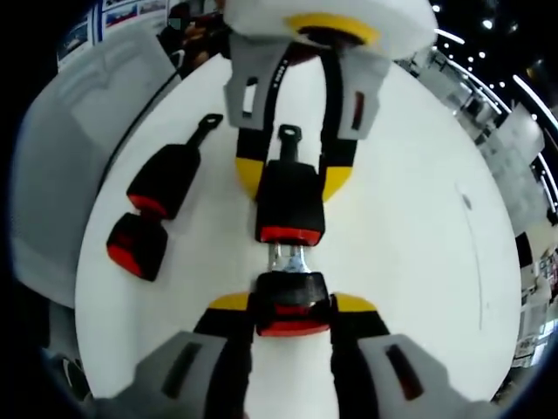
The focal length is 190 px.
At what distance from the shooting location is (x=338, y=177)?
13.5cm

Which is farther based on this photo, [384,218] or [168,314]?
[384,218]

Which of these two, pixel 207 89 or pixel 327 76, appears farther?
pixel 207 89

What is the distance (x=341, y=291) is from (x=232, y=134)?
20.2 centimetres

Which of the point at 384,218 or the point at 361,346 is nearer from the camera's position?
the point at 361,346

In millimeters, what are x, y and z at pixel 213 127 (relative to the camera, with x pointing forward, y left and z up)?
(199, 90, 107)

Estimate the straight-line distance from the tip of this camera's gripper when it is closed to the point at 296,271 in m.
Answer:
0.02

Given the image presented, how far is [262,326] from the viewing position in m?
0.10

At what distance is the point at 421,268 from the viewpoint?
16.0cm

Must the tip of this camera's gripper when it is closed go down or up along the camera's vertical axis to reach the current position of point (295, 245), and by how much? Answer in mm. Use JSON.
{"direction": "up", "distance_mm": 38}

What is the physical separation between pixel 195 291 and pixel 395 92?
26.61 inches

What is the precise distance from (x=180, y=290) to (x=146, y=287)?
0.03 m

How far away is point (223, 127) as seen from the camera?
0.669 ft

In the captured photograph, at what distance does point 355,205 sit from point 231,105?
146 mm

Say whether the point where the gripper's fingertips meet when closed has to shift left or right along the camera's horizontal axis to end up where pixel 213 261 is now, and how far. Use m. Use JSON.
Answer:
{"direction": "left", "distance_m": 0.061}

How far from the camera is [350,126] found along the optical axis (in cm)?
10.5

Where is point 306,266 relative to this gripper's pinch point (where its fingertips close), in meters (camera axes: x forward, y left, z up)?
(0.007, -0.011, 0.023)

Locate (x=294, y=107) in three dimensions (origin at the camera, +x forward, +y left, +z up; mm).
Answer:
(246, -13, 160)

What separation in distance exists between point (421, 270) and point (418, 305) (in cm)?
4.0

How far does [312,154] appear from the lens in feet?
0.67

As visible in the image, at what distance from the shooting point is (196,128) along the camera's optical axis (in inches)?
7.82

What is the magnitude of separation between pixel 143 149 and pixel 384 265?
1.006ft

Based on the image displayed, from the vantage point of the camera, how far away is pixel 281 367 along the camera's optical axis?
10.5 cm

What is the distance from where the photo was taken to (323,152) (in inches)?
5.18

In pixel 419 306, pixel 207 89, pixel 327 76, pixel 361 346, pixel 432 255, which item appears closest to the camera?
pixel 361 346

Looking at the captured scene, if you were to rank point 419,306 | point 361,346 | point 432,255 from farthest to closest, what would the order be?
point 432,255, point 419,306, point 361,346

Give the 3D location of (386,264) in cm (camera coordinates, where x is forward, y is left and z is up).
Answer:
(15.6, -9.8, -4.9)
